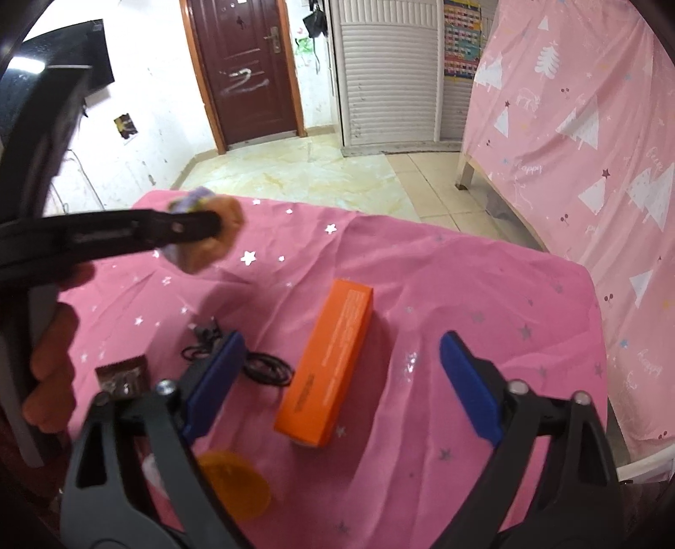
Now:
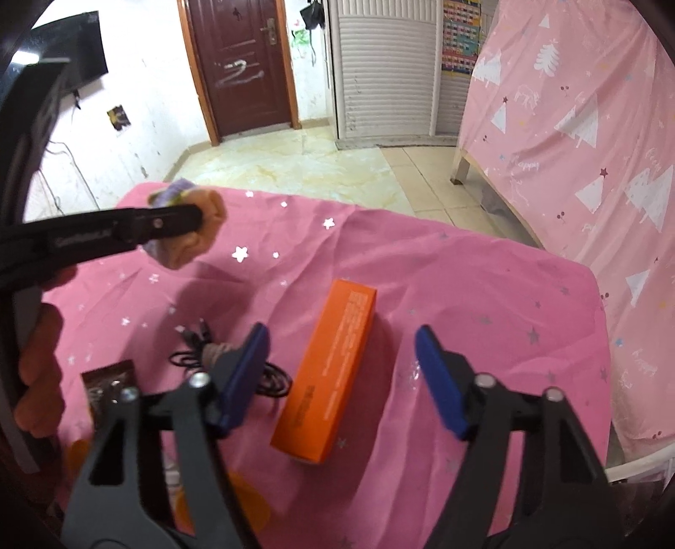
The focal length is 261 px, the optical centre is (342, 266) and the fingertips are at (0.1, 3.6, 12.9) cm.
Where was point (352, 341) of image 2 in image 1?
[349, 334]
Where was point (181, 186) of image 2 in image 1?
[200, 194]
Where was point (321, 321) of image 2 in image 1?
[321, 317]
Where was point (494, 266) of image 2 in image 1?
[493, 267]
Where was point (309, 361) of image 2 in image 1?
[309, 353]
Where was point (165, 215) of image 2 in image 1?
[185, 220]
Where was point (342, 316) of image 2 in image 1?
[341, 312]
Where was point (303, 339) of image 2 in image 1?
[305, 334]
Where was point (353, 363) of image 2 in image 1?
[351, 354]
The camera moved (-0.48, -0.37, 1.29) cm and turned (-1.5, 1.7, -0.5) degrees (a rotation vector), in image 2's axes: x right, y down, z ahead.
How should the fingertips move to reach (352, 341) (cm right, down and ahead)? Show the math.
In image 1: (349, 334)
Lens distortion: small
With the camera's turn undone = (349, 334) rotated by (1.5, -1.7, 0.5) degrees = (341, 327)
Disparity in y = 327 - 341 = -14 px
Pixels from centre = 327 - 266 = 61 px
Depth = (focal length × move down - pixels from centre × move ahead) / disparity = (261 × (-0.37) - 61 × 1.29) / (-14) = (-96.57 - 78.69) / (-14) = -175.26 / (-14) = 12.5 cm
Right of the camera = (x - centre x) × depth / focal length = (352 - 342) × 12.5 / 261 = 0.5 cm
Down from the camera = (y - centre y) × depth / focal length = (341 - 266) × 12.5 / 261 = 3.6 cm
Offset = (right, down, depth) - fingertips = (0.5, 3.6, 12.5) - (0.1, 3.6, 12.9) = (0.4, 0.0, -0.4) cm
If I closed now, would that point be between the fingertips? yes
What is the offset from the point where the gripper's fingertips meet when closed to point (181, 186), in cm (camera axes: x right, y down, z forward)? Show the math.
In image 1: (200, 194)
Lens distortion: too large to triangulate
Depth by eye ≈ 14.7 cm
Right of the camera ≈ -11.0 cm
Down from the camera ≈ -5.4 cm
Offset = (right, down, depth) - fingertips = (-11.0, -5.4, 14.7) - (0.1, 3.6, 12.9) = (-11.1, -9.0, 1.8) cm
If I closed now, would that point be between the fingertips? no
